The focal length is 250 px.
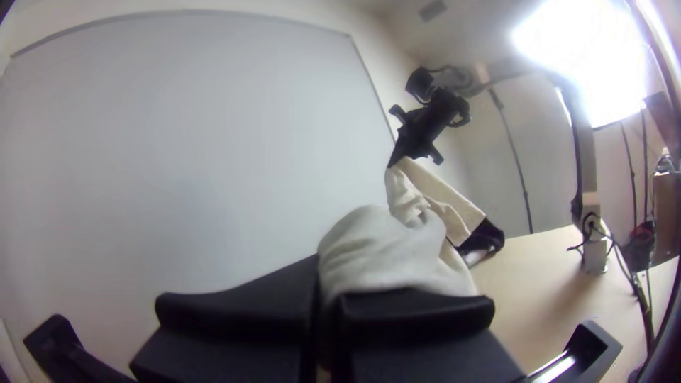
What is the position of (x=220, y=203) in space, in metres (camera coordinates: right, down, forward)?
(-0.298, 0.021, 0.670)

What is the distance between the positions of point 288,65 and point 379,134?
21.70 inches

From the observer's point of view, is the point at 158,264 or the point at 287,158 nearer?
the point at 158,264

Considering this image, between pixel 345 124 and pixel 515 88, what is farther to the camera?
pixel 515 88

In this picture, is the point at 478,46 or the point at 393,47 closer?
the point at 478,46

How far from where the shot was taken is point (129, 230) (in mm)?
494

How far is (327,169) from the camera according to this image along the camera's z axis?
0.93 m

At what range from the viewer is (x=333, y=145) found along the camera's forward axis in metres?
0.98

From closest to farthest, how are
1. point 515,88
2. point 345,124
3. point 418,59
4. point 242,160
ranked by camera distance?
1. point 242,160
2. point 345,124
3. point 515,88
4. point 418,59

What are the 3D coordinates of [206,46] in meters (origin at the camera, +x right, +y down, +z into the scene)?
(-0.440, -0.566, 0.722)

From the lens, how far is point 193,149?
648 millimetres

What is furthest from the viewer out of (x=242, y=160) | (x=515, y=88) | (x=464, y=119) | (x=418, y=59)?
(x=418, y=59)

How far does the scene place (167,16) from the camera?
2.067 feet

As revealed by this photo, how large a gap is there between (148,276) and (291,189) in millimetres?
531

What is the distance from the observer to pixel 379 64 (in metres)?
1.36

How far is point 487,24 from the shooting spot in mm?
1071

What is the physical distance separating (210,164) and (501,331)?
2.651 feet

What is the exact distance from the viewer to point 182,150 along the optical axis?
0.63 meters

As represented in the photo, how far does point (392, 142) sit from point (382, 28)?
111.2 centimetres

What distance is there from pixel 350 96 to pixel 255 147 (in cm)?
59.0

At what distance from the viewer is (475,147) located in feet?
5.34

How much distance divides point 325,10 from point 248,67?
0.81 meters

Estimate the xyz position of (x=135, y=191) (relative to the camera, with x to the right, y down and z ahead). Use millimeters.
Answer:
(-511, -12, 524)
